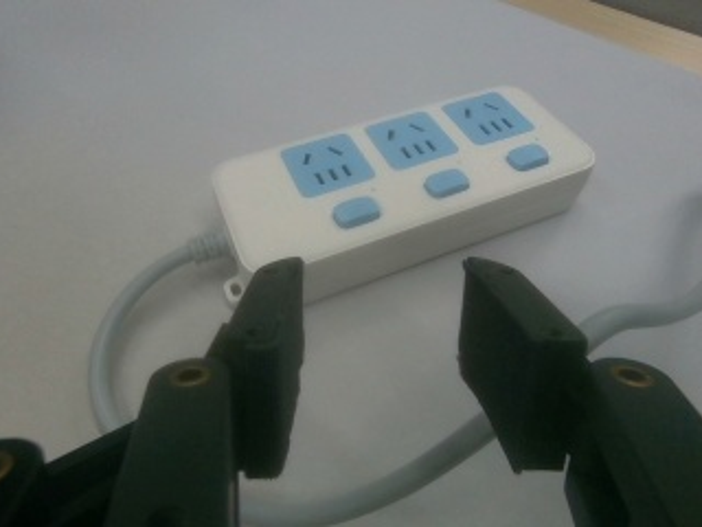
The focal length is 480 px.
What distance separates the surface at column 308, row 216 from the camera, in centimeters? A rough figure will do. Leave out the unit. 19
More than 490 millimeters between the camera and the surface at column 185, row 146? No.
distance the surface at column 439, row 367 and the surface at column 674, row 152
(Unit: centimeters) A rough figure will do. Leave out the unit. 19
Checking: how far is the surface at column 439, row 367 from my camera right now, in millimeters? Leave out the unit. 188
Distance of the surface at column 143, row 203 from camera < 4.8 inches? No.
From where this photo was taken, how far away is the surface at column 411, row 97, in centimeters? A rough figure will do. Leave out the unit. 30
